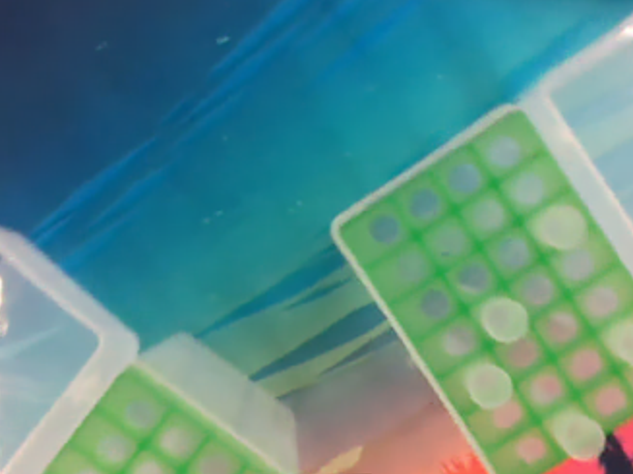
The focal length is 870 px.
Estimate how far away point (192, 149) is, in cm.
46.0
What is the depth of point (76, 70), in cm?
45.7
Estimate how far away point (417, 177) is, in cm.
33.0
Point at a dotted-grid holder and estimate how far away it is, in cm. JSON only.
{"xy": [479, 252], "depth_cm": 33.1}
